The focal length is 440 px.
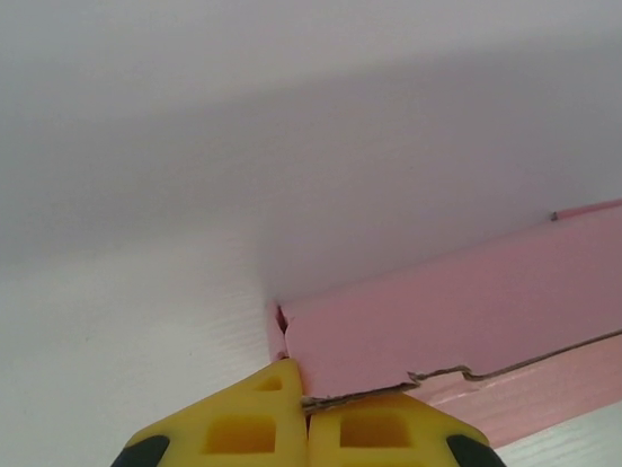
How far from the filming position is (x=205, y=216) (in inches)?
7.90

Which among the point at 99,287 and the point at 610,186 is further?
the point at 610,186

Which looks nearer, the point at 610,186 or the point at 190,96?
the point at 190,96

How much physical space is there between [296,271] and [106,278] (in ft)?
0.282

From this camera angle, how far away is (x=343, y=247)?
0.687 ft

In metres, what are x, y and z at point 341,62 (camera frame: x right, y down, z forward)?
(0.015, -0.082, 0.211)

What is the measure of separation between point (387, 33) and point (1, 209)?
0.196m

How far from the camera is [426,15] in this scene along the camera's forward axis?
0.217m

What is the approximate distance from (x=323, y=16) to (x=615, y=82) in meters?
0.154

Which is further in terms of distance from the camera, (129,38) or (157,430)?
(129,38)

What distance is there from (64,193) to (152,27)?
0.086 metres

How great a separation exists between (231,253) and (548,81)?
18.0 cm

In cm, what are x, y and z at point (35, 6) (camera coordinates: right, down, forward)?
(-12.5, -10.3, 19.1)

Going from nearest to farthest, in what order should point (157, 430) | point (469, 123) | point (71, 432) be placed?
point (157, 430) → point (71, 432) → point (469, 123)

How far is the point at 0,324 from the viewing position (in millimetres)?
187

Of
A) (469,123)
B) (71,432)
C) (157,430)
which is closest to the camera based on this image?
(157,430)

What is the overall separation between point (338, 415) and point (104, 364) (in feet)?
0.520

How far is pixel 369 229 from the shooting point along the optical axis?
0.693ft

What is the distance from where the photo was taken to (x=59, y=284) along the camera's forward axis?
19.1 cm

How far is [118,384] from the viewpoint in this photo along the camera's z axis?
0.637ft

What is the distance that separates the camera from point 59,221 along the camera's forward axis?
19.2cm

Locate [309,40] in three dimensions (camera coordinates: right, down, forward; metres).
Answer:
(-0.001, -0.092, 0.209)

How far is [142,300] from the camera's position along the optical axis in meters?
0.196
